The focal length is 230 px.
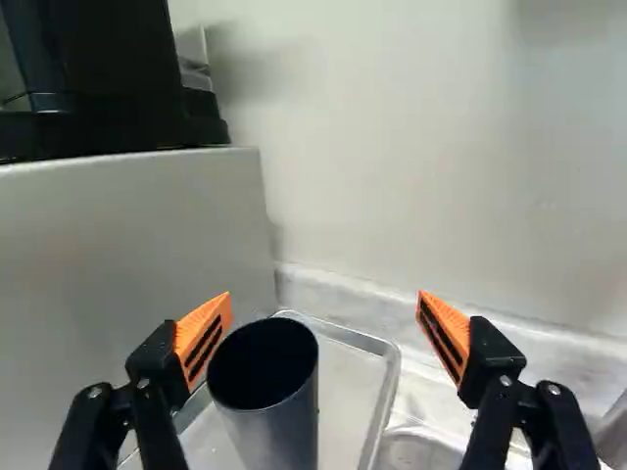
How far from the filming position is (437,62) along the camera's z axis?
0.888 feet

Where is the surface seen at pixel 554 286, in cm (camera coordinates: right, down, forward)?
(30.4, 5.6, 30.1)

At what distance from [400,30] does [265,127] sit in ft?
0.773

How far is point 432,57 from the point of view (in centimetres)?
27.1

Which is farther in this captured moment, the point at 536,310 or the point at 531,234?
the point at 536,310

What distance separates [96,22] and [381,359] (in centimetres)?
50.4

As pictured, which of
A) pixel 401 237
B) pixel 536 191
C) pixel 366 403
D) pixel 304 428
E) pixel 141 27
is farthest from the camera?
pixel 401 237

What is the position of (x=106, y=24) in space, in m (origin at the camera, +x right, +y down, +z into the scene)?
(-0.191, -0.193, 0.194)

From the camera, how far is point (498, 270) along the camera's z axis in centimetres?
32.4

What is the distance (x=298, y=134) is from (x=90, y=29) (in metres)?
0.250

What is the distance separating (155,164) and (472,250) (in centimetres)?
39.6

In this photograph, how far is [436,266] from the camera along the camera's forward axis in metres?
0.360

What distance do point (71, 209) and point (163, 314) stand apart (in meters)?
0.132

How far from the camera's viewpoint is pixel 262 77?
371 mm

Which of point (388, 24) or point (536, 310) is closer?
point (388, 24)

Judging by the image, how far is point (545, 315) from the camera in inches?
12.52

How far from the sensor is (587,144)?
240 millimetres

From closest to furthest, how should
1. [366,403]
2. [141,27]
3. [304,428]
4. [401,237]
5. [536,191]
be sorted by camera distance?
[304,428]
[141,27]
[536,191]
[366,403]
[401,237]

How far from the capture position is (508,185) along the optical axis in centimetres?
28.4

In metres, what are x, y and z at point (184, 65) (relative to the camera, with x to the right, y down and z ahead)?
(-0.168, -0.218, 0.280)

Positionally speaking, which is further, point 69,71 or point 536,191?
point 536,191

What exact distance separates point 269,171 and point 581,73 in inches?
16.31

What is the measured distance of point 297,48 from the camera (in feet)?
1.089
